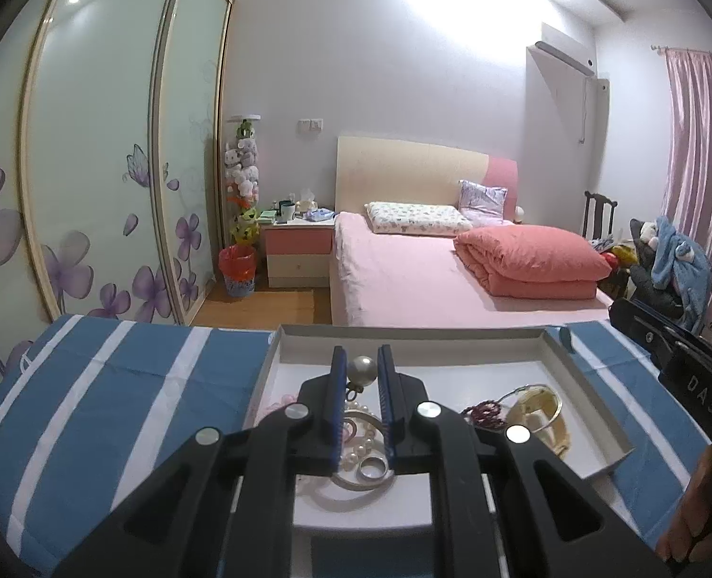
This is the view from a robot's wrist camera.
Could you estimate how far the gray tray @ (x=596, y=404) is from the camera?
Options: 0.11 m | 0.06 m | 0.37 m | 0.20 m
0.20 m
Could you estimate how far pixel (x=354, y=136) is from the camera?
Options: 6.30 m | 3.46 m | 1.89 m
1.89 m
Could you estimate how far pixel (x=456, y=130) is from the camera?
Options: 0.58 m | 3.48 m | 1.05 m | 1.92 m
1.92 m
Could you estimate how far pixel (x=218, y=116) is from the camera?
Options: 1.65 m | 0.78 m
1.65 m
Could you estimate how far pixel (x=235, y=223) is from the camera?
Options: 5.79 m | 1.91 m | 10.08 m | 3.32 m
1.91 m
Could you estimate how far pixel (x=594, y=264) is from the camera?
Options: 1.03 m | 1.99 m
1.03 m
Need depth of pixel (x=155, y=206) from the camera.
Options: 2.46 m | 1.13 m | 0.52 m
1.13 m
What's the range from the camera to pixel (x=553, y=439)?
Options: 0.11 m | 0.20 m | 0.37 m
0.20 m
